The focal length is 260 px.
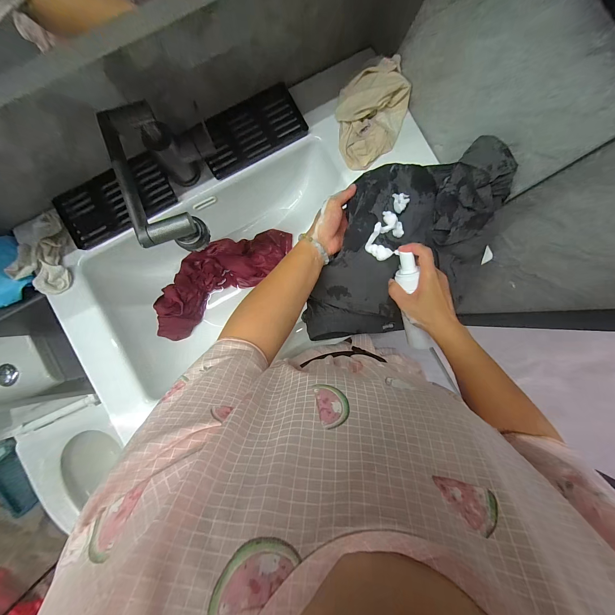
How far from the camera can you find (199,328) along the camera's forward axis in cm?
61.6

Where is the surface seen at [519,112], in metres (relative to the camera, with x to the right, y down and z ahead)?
(0.286, -0.263, 0.353)

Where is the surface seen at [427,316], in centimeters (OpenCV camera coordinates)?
(17.1, 1.3, 37.1)

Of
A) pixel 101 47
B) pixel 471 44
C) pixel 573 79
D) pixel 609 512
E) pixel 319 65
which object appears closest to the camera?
pixel 609 512

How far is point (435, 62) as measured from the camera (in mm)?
427

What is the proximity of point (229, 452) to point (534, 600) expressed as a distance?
7.09 inches

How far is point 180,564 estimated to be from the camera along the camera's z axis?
0.130 m

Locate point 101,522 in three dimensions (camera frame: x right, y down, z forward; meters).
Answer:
(-0.121, 0.126, 0.153)

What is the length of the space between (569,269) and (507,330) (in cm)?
84.5

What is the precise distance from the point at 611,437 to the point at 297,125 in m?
1.912

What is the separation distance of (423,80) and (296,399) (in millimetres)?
583

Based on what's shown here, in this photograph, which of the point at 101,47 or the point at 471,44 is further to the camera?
the point at 471,44

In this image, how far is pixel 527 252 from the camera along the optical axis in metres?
0.551

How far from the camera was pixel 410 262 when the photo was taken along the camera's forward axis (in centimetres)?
39.1

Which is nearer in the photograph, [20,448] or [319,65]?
[319,65]

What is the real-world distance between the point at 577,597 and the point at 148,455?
0.845 feet

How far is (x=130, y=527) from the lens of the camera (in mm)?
144

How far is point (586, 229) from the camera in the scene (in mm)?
438

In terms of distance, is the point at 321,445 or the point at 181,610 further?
the point at 321,445

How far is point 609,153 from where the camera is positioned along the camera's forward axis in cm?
36.3

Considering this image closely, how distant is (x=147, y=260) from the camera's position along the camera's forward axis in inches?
22.34

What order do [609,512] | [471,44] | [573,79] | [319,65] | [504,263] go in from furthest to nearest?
1. [504,263]
2. [319,65]
3. [471,44]
4. [573,79]
5. [609,512]

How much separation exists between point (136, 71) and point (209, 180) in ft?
0.576
